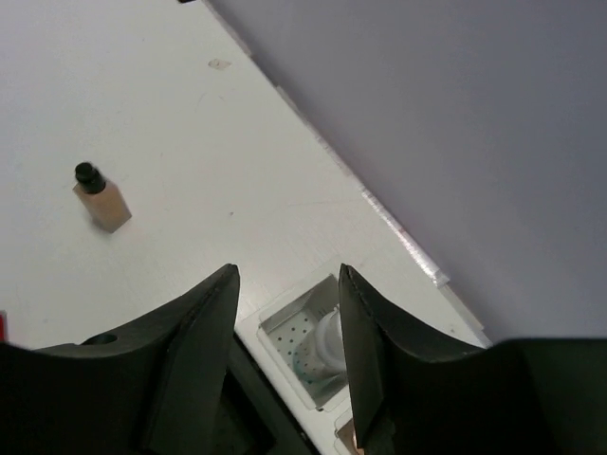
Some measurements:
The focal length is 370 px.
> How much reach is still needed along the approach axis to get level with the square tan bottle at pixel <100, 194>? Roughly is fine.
0.18 meters.
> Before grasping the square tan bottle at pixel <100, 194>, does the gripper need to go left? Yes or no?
Yes.
